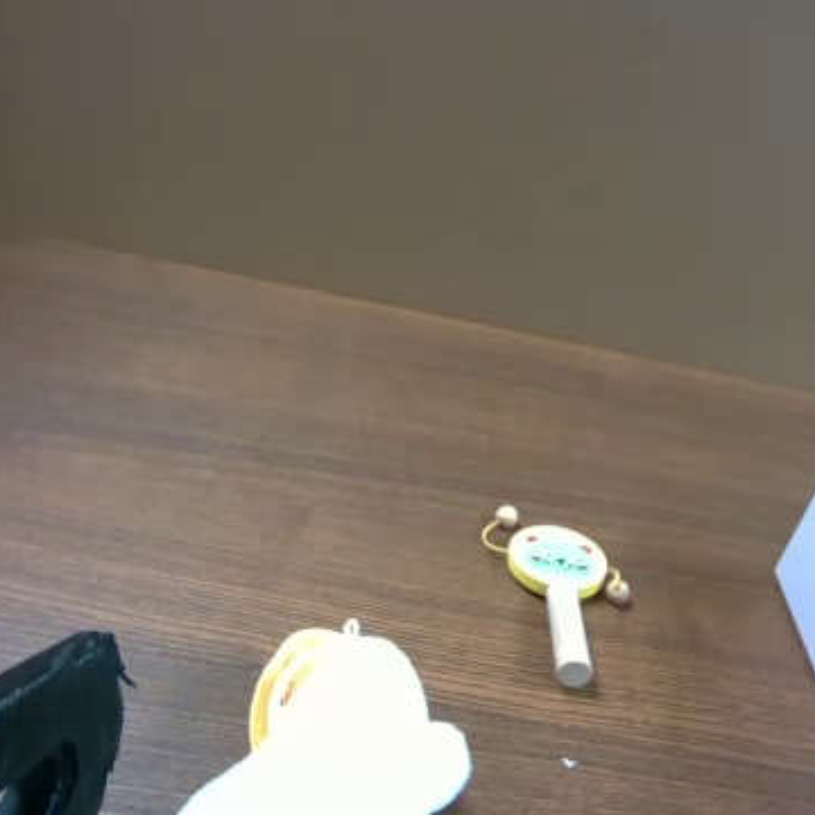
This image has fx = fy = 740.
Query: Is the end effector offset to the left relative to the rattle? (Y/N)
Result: Y.
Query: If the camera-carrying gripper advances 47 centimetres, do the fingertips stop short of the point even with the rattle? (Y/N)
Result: N.
